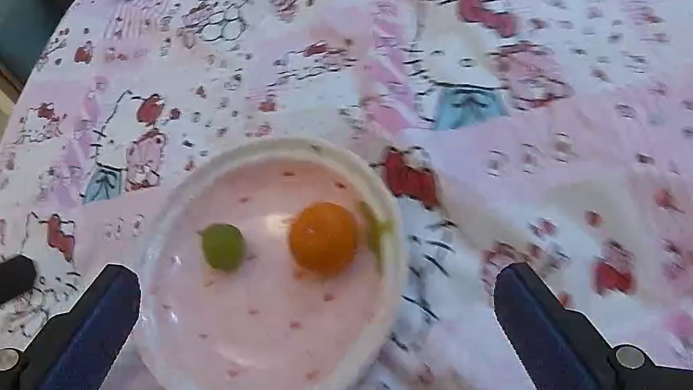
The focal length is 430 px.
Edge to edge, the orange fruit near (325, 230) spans 0.04m.
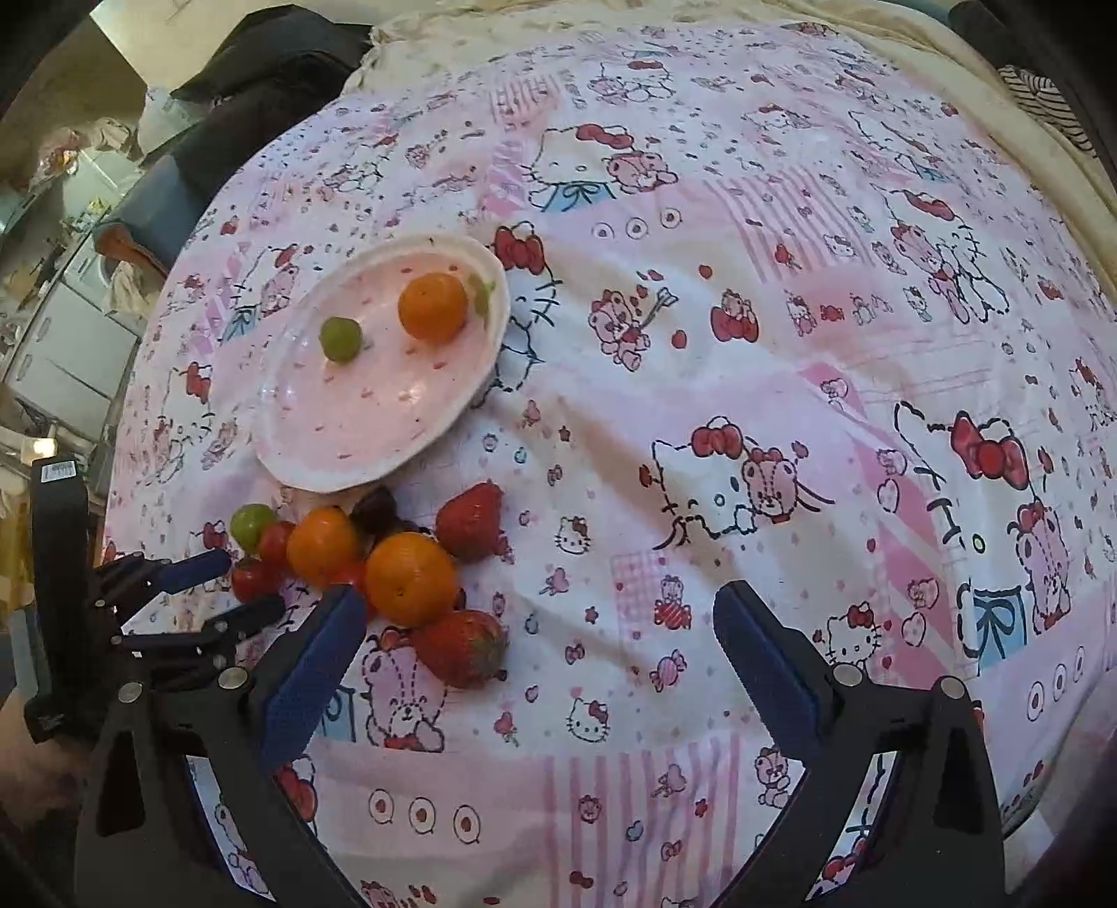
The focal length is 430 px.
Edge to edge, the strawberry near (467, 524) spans 0.03m.
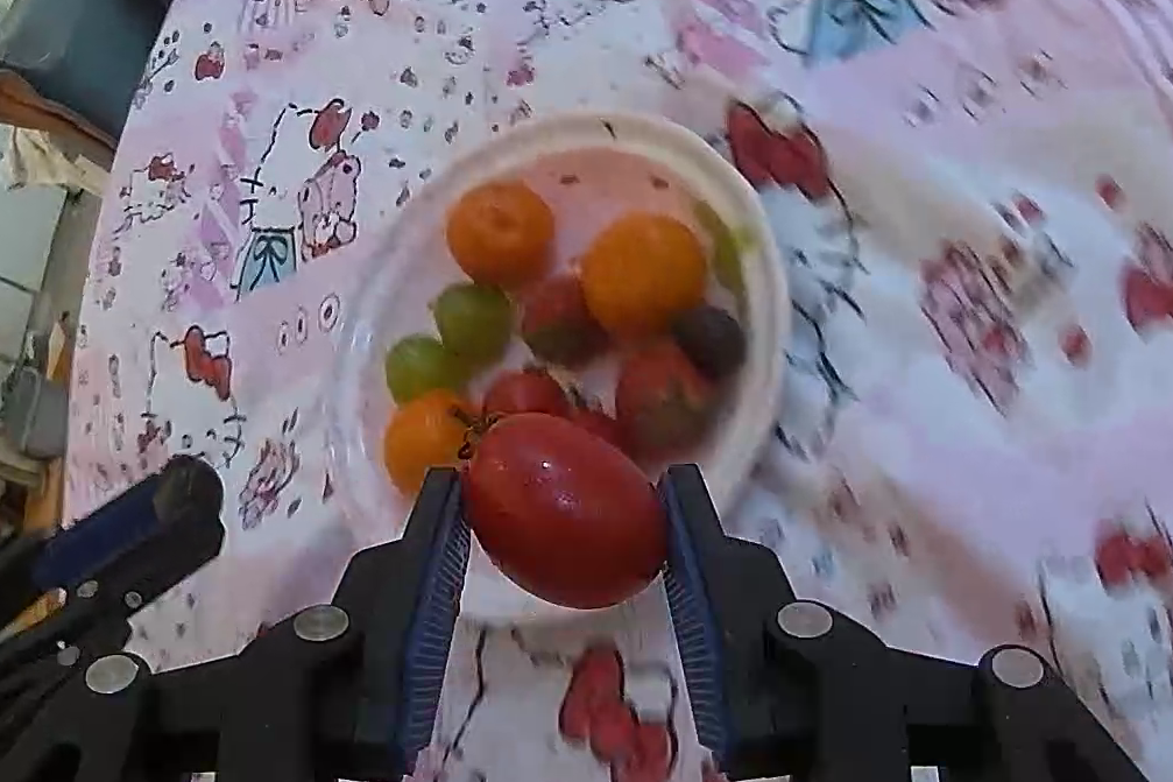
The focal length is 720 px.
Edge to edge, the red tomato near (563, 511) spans 0.03m.
